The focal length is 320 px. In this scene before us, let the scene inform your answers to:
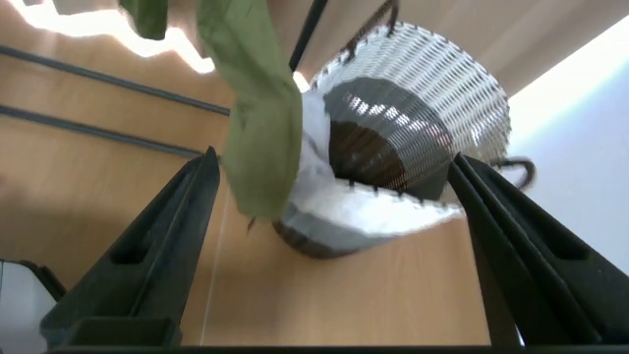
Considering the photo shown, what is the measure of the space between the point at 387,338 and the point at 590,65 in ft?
2.860

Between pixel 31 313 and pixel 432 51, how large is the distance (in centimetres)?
77.7

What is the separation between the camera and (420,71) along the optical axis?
0.700 meters

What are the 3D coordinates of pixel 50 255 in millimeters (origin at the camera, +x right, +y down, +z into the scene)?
(-490, 149, 590)

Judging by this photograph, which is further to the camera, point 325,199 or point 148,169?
point 148,169

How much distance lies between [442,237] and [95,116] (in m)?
0.983

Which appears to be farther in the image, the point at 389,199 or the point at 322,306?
the point at 322,306

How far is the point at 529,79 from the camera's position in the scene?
94.1 cm

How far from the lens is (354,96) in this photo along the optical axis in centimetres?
75.4

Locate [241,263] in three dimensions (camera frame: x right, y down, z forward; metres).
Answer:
(-0.161, 0.198, 0.727)

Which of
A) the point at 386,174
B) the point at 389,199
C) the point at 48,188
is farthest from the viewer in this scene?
the point at 386,174

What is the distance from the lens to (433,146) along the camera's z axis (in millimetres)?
788

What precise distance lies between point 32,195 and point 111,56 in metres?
0.370

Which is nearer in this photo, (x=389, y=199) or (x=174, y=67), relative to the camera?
(x=389, y=199)

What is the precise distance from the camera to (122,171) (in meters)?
0.687

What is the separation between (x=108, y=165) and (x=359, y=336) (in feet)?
2.275

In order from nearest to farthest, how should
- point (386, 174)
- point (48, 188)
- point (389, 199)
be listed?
1. point (389, 199)
2. point (48, 188)
3. point (386, 174)

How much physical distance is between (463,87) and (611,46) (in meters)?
0.429

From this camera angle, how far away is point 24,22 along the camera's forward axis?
72.5 cm

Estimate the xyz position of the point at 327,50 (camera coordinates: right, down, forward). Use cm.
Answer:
(4.6, -36.7, 93.3)

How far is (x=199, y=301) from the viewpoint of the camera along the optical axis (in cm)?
66.7

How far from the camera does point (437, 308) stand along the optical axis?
88.5 cm

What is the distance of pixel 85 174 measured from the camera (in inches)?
25.97
